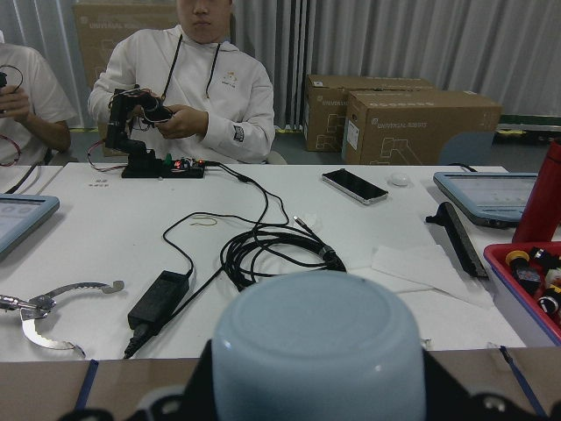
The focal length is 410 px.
What's the camera depth reading for the spot at pixel column 10, row 203, in m? Roughly is fine. Number only. 0.8
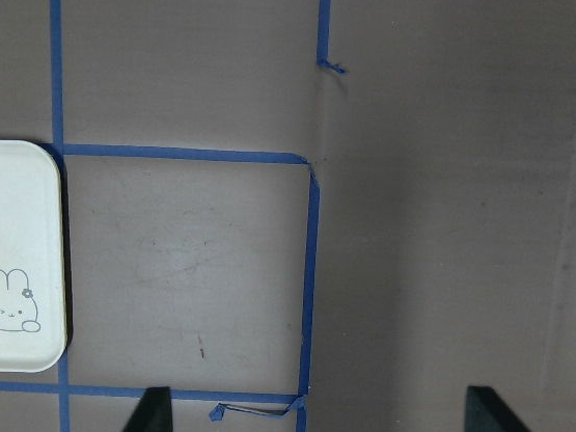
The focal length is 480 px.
What's the camera depth reading for the spot at pixel column 242, row 22, in m? Roughly is fine. Number only. 0.4
